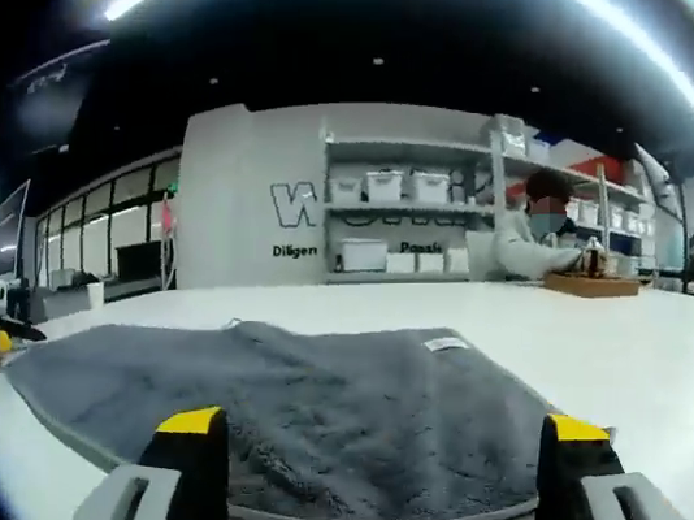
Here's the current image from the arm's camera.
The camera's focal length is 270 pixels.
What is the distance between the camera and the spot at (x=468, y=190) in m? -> 2.71 m
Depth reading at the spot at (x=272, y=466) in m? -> 0.12 m
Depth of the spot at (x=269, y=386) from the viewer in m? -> 0.22 m
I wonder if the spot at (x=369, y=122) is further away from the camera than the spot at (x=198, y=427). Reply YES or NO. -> YES
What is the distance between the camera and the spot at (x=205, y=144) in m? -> 2.64 m
